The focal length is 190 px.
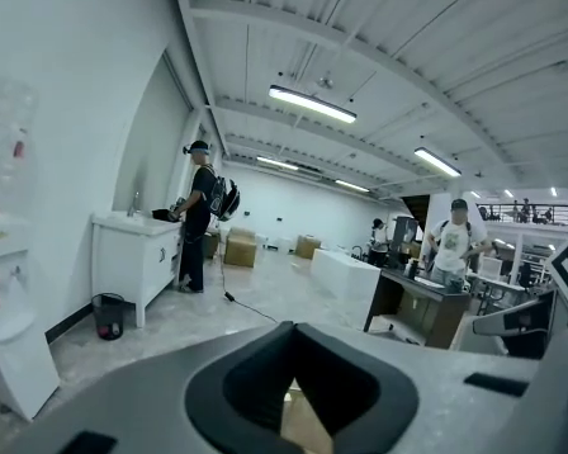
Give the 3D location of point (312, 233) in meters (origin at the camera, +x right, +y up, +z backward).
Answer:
(0.741, -0.180, -4.967)

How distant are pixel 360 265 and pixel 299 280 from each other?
116.3 cm

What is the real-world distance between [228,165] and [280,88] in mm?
2942

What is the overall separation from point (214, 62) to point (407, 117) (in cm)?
284.4

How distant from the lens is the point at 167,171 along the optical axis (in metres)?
2.690

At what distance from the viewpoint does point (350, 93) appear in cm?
225.5

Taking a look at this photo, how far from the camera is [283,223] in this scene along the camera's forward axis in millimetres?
4867

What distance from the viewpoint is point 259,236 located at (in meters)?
4.839

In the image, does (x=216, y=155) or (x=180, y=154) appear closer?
(x=180, y=154)

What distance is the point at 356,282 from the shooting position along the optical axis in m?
2.911

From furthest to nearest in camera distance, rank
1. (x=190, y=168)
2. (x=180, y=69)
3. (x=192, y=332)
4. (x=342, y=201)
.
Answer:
1. (x=342, y=201)
2. (x=190, y=168)
3. (x=180, y=69)
4. (x=192, y=332)

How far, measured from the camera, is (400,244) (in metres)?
4.563

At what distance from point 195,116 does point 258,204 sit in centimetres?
248.4

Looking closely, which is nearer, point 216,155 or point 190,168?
point 190,168

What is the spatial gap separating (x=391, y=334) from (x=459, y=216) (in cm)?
152.6

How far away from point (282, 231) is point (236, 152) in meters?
2.302

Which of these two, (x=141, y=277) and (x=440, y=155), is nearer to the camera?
(x=141, y=277)

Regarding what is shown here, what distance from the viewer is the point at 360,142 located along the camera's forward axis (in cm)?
352.4

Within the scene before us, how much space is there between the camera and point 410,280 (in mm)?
1518

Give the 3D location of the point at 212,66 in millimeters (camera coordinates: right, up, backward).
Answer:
(-1016, 2239, -2171)

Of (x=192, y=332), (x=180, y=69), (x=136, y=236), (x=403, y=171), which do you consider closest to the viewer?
(x=136, y=236)

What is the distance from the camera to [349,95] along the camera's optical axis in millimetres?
2305

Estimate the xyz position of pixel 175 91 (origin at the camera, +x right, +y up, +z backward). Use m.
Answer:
(-1.490, 1.845, -2.147)
